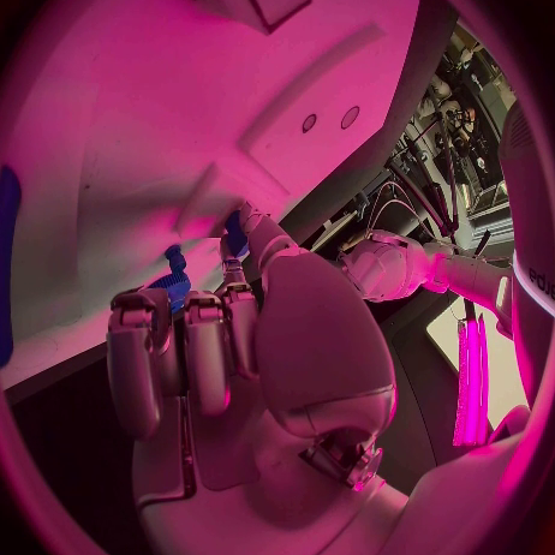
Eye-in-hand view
**State how much farther from the camera the spot at <400, 379> is than the spot at <221, 115>.
[A] 266 mm
[B] 1417 mm
[C] 811 mm
[D] 464 mm**
B

**how far away is the spot at <286, 189> from the camera in this shot
[A] 82 mm
[B] 291 mm
[C] 154 mm
[D] 547 mm**
C

**What's the z-distance of the spot at <306, 127> from the camera?
[A] 92 mm
[B] 160 mm
[C] 488 mm
[D] 279 mm**
A

**quick check: the spot at <294, 169> or the spot at <320, 124> closer to cam?
[A] the spot at <294, 169>
[B] the spot at <320, 124>**
B

**Range to the spot at <377, 162>?
[A] 1363 mm
[B] 686 mm
[C] 2708 mm
[D] 346 mm**
D

